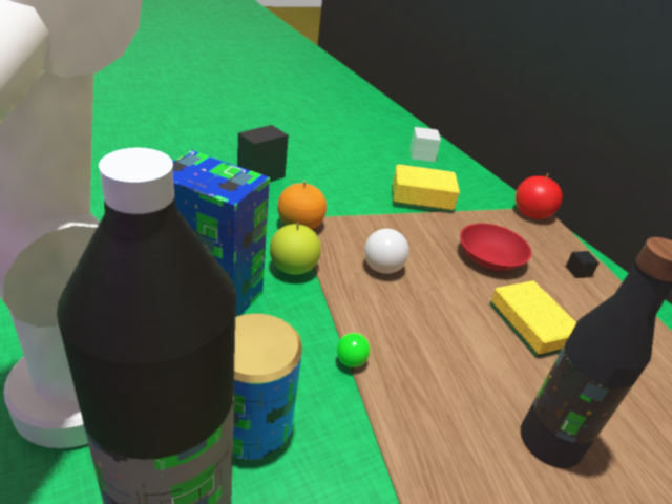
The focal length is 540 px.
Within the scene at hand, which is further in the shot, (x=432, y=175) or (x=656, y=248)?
(x=432, y=175)

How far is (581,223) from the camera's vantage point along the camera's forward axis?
1.164 meters

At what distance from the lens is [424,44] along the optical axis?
4.933ft

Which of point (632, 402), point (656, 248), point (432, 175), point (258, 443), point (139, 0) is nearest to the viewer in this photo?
point (139, 0)

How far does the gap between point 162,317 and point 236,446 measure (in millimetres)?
246

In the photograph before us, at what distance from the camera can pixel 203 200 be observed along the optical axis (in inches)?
20.26

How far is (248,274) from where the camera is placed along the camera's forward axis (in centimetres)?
58.5

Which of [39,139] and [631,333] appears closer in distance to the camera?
[39,139]

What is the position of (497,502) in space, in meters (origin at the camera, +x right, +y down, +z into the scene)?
(0.138, 0.215, 0.464)

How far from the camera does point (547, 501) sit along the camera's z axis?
18.53 inches

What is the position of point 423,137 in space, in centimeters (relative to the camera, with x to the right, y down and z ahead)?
(15.5, -20.4, 95.9)

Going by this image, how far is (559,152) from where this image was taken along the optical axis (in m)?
1.179

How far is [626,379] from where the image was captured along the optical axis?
42.5cm

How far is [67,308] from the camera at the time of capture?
0.838 feet

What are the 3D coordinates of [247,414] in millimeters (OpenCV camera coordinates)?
(-70, 128, 426)

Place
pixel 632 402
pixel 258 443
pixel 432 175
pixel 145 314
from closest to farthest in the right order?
pixel 145 314 < pixel 258 443 < pixel 632 402 < pixel 432 175

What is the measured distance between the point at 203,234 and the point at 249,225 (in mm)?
47

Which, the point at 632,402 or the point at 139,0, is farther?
the point at 632,402

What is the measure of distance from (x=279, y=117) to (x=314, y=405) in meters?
0.677

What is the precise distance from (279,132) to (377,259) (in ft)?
0.929

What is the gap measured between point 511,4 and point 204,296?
47.48 inches

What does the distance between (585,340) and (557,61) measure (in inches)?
35.19

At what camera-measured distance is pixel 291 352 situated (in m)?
0.427
